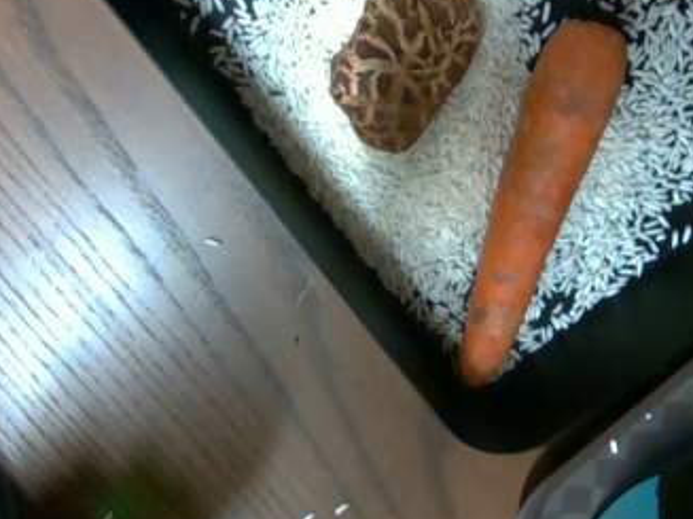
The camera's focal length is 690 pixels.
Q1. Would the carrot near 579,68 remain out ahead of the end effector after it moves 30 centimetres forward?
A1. No

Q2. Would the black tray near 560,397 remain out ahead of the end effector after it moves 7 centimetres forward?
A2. Yes

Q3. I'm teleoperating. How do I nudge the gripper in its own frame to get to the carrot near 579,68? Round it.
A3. In the end effector's own frame, reaching the carrot near 579,68 takes a move of 8 centimetres to the right, 3 centimetres up and 15 centimetres forward.

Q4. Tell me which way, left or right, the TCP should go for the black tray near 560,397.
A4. I'm going with right.

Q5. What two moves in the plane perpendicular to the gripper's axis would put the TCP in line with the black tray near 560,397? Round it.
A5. To line the gripper up with the black tray near 560,397 in its own frame, it should move 9 centimetres to the right and 9 centimetres down.

